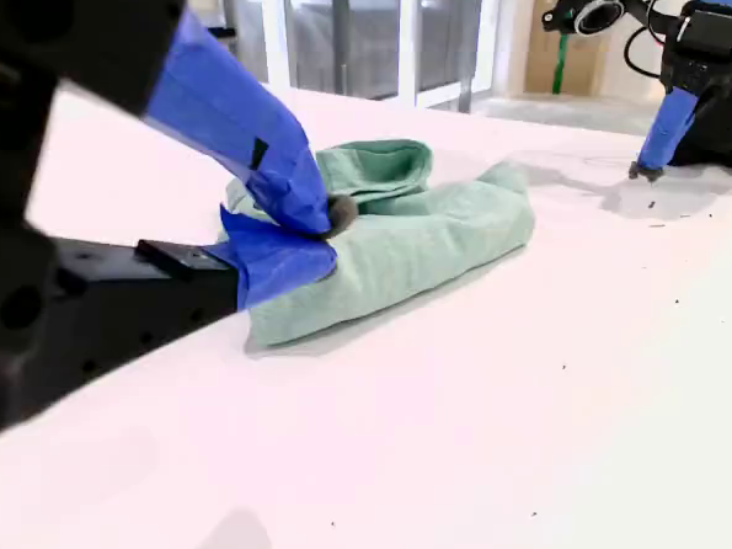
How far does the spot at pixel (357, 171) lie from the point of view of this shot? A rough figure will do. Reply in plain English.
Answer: About 270 millimeters from the camera.
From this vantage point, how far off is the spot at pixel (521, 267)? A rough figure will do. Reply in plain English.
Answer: 266 millimeters or so.
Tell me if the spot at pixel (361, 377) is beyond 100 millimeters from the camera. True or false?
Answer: true
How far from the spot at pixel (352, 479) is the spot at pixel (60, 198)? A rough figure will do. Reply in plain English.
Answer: Best guess: 307 millimeters.
